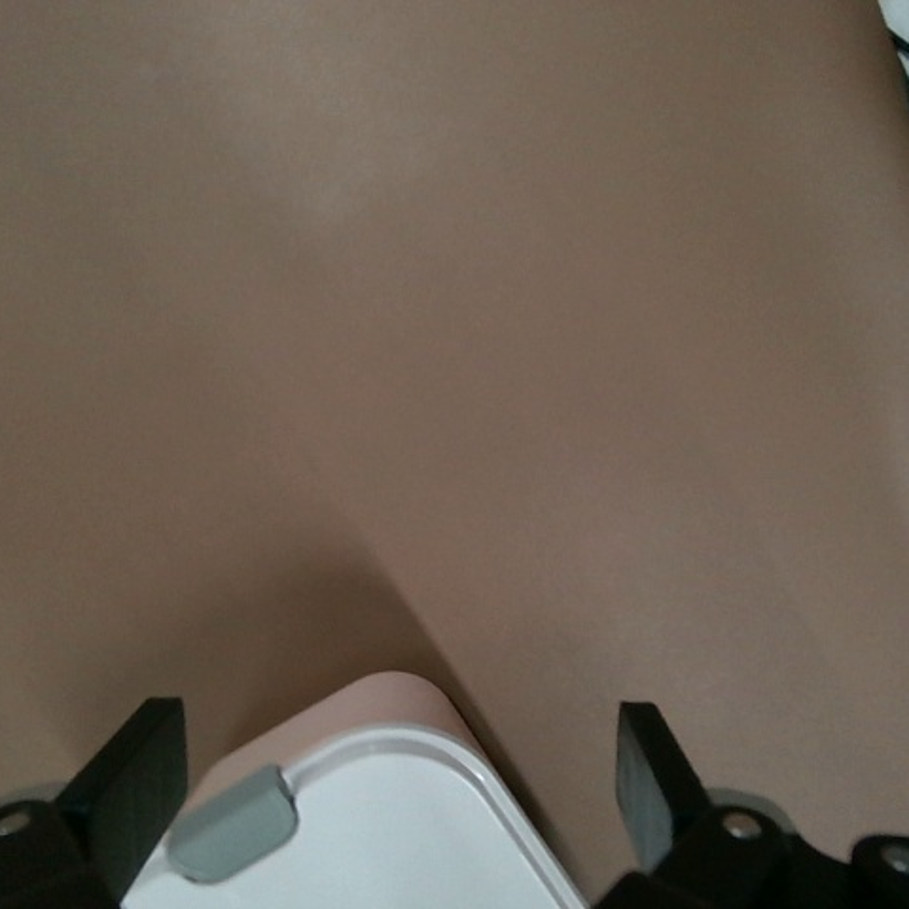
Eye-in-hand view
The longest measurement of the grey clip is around 3 in.
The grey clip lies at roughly 14 in from the camera.
